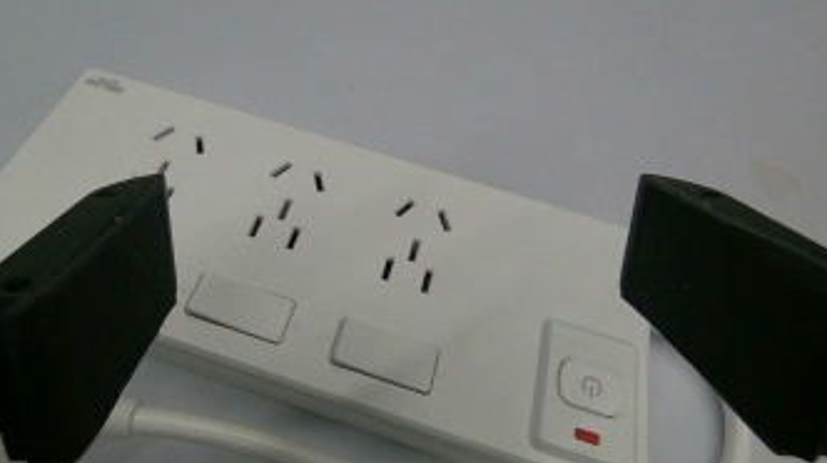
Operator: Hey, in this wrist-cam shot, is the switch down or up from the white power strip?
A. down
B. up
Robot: A
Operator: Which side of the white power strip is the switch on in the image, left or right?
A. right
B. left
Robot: A
